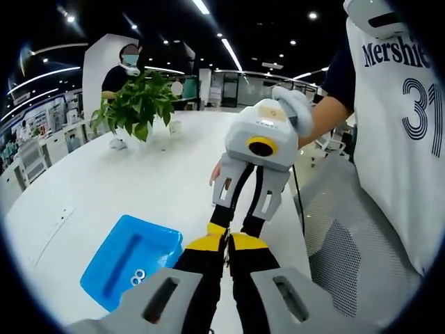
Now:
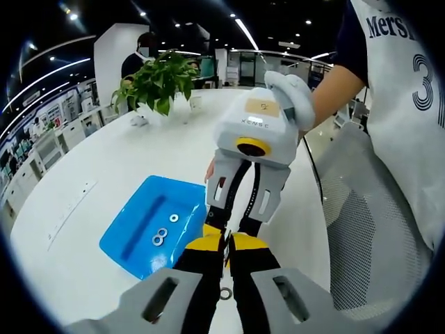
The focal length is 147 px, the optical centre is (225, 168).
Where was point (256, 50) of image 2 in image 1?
[239, 71]
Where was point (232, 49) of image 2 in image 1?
[216, 70]
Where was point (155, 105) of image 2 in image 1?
[133, 129]
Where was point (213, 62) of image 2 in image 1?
[196, 83]
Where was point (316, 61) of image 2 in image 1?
[297, 81]
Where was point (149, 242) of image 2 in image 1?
[128, 283]
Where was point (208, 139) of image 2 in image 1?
[186, 170]
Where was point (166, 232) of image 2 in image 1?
[144, 273]
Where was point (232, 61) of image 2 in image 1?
[216, 82]
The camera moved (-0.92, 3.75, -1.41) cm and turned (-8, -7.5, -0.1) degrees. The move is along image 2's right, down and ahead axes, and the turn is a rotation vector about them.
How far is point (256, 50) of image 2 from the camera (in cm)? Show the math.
Same point in image 1: (239, 71)
Lens distortion: too large to triangulate
Estimated depth: about 460.4 cm
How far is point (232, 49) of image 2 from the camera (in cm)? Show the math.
Same point in image 1: (216, 70)
Lens distortion: too large to triangulate
Estimated depth: about 485.7 cm
